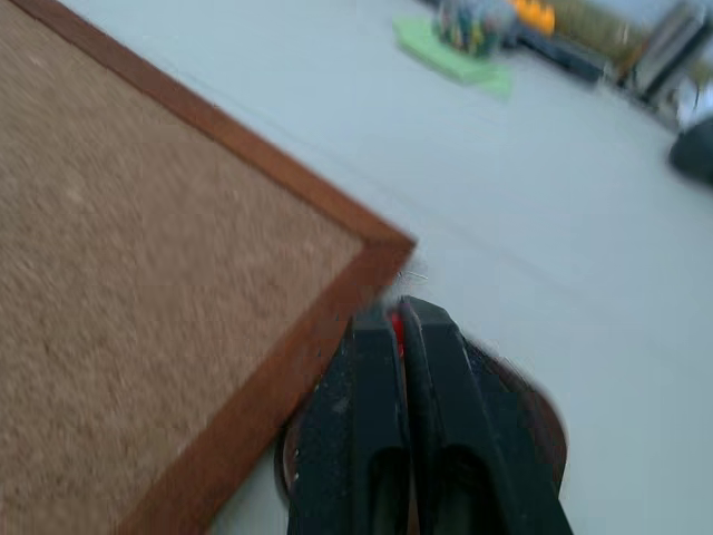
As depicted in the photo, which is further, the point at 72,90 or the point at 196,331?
the point at 72,90

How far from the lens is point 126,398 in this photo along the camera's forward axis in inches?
4.93

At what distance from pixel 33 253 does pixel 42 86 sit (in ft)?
0.32

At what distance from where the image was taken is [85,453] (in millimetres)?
114

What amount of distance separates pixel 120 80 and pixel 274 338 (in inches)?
6.26

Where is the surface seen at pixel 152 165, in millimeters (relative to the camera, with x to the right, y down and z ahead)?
(-84, -44, 185)

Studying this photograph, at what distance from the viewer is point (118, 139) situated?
7.44 inches

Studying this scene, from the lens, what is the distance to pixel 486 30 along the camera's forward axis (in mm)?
397

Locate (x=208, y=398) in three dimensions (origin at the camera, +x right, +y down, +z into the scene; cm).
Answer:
(-4.2, 3.9, 13.2)

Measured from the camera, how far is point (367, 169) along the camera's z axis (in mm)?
236

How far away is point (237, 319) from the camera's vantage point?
151 millimetres

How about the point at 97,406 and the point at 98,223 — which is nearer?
the point at 97,406

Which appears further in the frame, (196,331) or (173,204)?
(173,204)

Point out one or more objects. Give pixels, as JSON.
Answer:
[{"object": "red pushpin", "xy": [397, 328]}, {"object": "dark brown tray", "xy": [537, 421]}]

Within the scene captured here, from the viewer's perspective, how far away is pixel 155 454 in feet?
0.39

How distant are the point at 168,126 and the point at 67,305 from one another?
0.10m

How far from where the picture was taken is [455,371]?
0.07 meters
